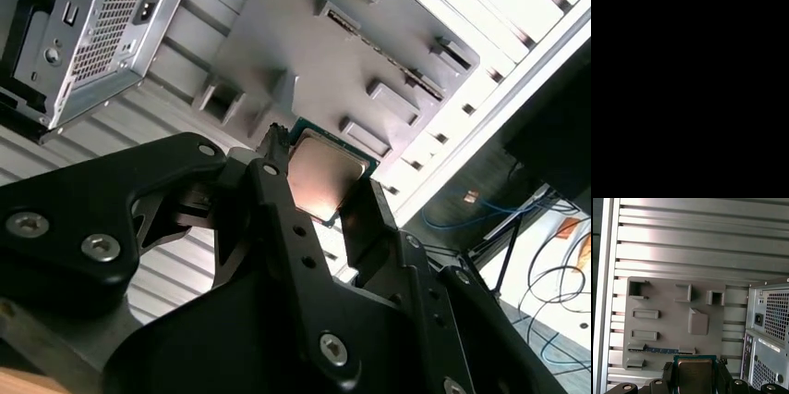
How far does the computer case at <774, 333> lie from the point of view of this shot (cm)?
30.2

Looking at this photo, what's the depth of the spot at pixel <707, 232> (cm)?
40.0

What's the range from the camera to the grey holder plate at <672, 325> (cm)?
38.9

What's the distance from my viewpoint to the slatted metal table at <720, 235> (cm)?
40.2

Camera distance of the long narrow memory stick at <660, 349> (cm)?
38.2

